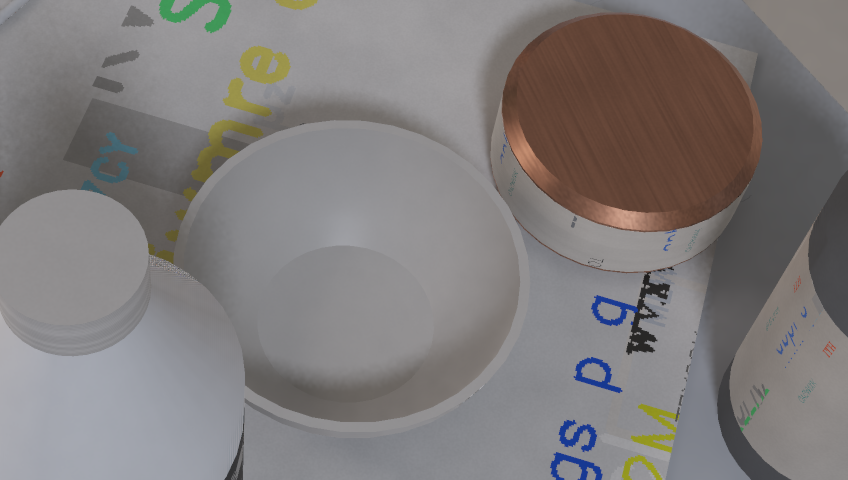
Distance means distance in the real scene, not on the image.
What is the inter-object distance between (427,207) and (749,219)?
11.4cm

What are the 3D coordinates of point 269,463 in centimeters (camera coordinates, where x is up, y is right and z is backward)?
(-6.6, -4.6, -49.1)

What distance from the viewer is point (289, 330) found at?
50.9 cm

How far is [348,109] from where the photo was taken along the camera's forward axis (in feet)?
1.831

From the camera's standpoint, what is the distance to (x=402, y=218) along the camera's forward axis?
1.717 feet

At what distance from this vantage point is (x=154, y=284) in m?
0.343

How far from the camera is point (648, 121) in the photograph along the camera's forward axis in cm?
52.5

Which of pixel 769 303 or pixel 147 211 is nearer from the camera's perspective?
pixel 769 303

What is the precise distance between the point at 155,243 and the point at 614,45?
162mm

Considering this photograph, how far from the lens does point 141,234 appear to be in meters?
0.320

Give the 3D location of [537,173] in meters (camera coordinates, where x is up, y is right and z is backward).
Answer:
(0.021, 0.035, -0.514)

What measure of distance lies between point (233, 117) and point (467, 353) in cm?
12.0

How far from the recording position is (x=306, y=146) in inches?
20.07

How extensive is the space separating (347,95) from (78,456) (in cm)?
24.7

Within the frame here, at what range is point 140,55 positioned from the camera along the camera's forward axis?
1.839 ft

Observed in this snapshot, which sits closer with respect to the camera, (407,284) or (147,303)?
(147,303)

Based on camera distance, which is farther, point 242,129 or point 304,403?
point 242,129
